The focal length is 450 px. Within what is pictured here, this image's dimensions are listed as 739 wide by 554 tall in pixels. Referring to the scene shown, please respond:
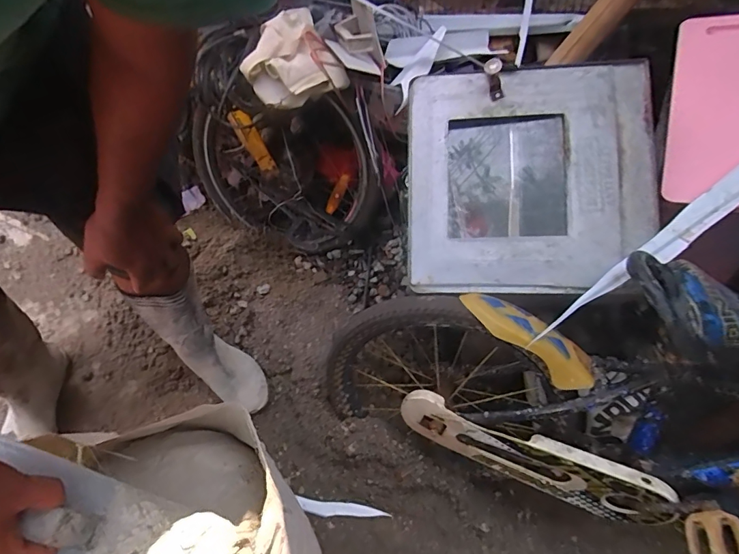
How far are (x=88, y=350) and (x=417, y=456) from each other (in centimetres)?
75.7

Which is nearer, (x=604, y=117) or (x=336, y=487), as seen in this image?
(x=604, y=117)

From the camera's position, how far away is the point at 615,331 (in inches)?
37.39

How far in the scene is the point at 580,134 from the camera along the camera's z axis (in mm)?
709

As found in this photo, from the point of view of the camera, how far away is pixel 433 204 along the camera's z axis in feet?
2.367

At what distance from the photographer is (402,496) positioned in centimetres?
88.2

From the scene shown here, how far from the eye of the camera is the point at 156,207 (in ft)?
1.857

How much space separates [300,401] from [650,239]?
2.236 feet

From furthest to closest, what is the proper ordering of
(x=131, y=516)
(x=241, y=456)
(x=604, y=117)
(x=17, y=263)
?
(x=17, y=263) > (x=604, y=117) > (x=241, y=456) > (x=131, y=516)

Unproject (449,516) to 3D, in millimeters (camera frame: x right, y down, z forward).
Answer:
(154, 470, 887)

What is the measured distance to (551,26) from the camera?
40.18 inches

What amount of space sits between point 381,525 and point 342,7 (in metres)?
1.089

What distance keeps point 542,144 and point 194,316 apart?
0.660 metres

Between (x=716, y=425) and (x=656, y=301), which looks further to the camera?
(x=716, y=425)

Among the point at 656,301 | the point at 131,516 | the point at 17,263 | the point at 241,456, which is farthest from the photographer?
the point at 17,263

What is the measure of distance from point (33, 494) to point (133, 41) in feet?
1.221

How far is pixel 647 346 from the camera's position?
0.929 metres

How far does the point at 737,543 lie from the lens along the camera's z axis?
1.934 ft

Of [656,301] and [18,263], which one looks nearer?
[656,301]

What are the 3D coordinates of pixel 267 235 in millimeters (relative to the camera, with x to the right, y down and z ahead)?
(-264, -108, 1132)

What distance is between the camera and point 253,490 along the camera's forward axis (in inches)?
22.51

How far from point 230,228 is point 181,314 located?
15.95 inches

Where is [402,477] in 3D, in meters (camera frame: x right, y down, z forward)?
(0.061, 0.385, 0.861)
